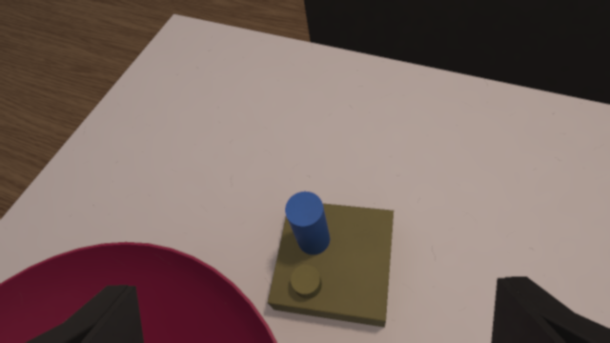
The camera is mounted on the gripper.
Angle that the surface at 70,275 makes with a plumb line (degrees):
25
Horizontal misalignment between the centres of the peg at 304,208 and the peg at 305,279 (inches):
1.2
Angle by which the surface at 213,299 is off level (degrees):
61
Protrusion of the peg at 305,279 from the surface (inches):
0.5
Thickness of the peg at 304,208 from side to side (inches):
0.9
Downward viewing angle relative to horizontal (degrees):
58
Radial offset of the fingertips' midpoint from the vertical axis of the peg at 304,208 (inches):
3.1
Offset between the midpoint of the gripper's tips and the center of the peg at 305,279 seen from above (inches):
2.0
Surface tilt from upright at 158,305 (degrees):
35
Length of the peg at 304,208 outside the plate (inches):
1.9
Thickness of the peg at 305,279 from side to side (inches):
0.7
